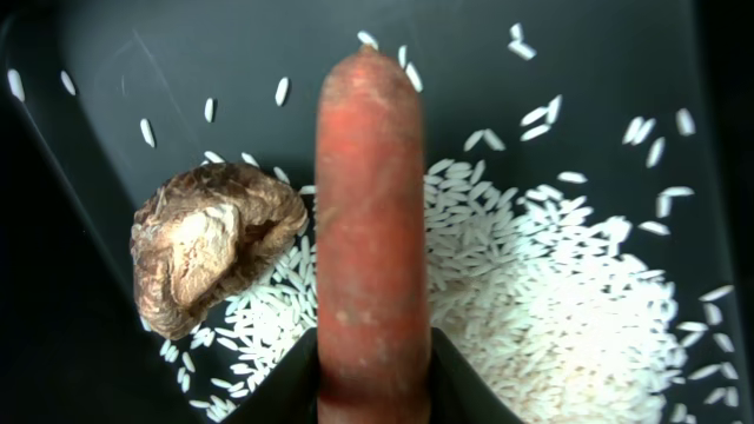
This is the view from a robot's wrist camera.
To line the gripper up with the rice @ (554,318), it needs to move 2.0 inches right.
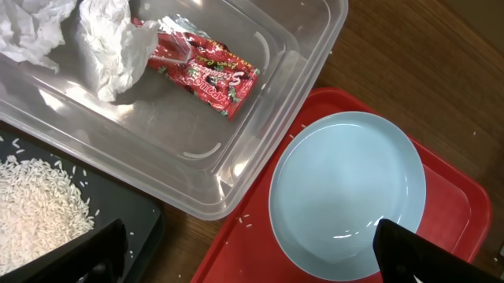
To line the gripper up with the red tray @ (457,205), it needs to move 10.4 inches right.
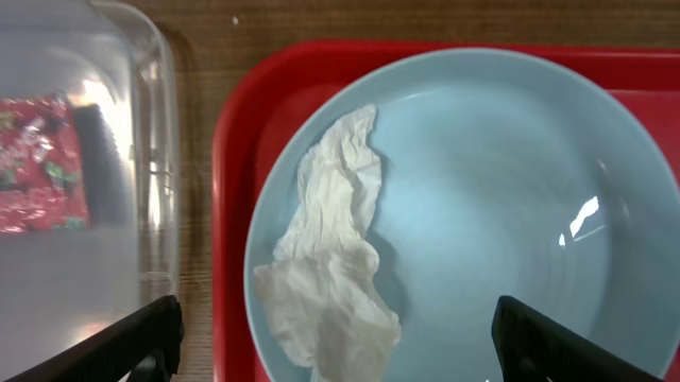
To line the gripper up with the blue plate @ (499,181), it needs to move 3.0 inches right.
